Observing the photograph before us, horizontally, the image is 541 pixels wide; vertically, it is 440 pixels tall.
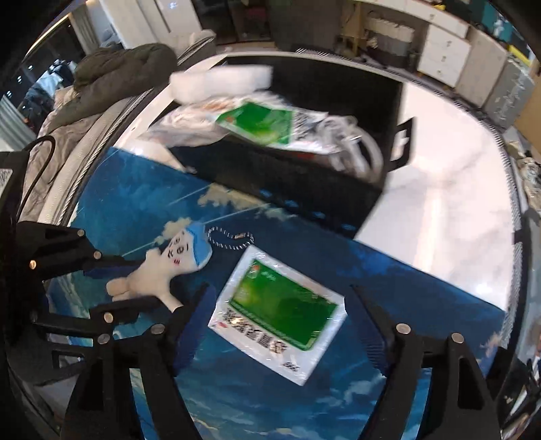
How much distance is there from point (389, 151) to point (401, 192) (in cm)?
7.6

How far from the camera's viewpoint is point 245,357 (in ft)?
0.40

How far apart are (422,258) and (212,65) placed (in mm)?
413

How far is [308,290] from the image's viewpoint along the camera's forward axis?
0.13 metres

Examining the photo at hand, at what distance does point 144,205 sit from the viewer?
17.1 cm

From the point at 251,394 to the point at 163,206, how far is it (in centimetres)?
17.0

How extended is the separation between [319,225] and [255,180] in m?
0.05

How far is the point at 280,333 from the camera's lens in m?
0.12

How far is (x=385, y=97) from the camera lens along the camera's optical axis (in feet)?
0.42

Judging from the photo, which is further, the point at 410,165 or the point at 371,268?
the point at 410,165

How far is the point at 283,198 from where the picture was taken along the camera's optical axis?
0.14 meters

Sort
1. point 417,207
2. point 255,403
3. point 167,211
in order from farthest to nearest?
point 167,211 > point 417,207 > point 255,403

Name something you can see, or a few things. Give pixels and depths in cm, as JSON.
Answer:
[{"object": "white table", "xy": [450, 203], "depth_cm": 13.6}, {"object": "green-and-white tissue pack", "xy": [281, 311], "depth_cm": 12.8}]

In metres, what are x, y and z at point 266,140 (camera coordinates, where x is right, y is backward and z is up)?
(-0.006, -0.096, 0.047)

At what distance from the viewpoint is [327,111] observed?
0.18m

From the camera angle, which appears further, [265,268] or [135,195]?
[135,195]

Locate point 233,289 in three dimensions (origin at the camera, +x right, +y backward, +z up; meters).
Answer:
(-0.031, -0.136, -0.038)

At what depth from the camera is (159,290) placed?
0.12m
